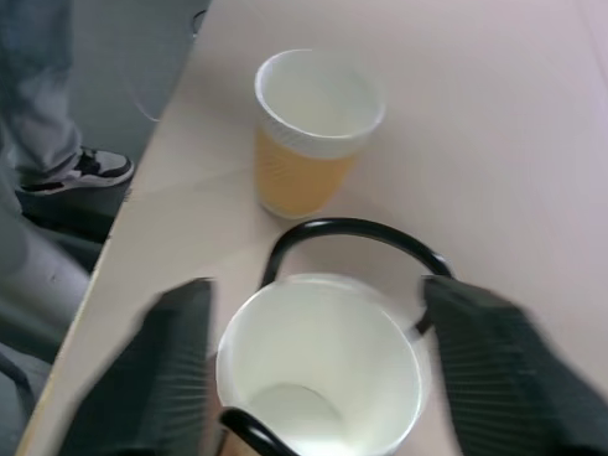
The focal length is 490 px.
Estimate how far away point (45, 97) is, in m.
1.01
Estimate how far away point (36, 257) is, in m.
0.42
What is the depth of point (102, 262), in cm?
28.4
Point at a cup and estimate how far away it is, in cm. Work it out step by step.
Pixel: (323, 108)
Edges: (320, 51), (320, 208)
Size in the image = 208 - 51 = 157 px
True size ≈ 9.5 cm
Depth = focal length × true size / size in the image = 490 × 9.5 / 157 = 29.6 cm
